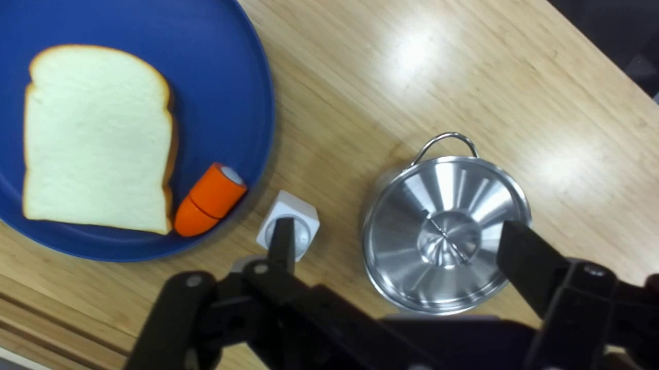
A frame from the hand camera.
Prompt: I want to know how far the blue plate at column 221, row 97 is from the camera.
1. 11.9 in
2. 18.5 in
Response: 1. 11.9 in

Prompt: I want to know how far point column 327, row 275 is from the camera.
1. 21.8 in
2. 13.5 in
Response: 2. 13.5 in

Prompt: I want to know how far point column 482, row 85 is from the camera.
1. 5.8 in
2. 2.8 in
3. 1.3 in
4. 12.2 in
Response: 4. 12.2 in

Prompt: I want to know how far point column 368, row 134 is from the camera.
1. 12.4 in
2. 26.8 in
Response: 1. 12.4 in

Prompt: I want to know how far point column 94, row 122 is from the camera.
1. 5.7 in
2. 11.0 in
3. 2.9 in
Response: 2. 11.0 in

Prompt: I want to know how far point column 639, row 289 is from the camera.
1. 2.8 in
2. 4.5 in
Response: 2. 4.5 in

